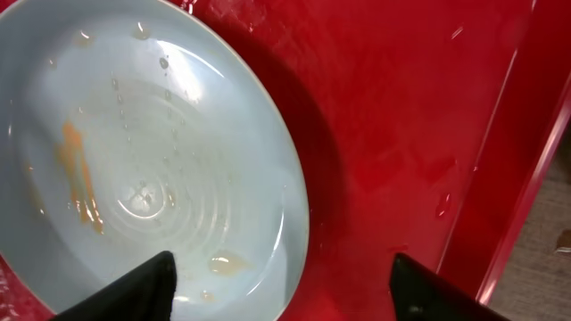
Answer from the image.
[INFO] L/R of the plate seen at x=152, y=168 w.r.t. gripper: Left.
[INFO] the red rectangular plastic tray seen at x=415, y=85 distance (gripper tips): 8.4 centimeters.
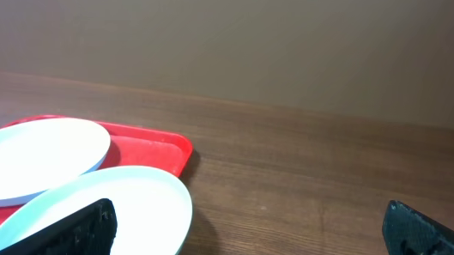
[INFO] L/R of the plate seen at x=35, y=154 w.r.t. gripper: Left.
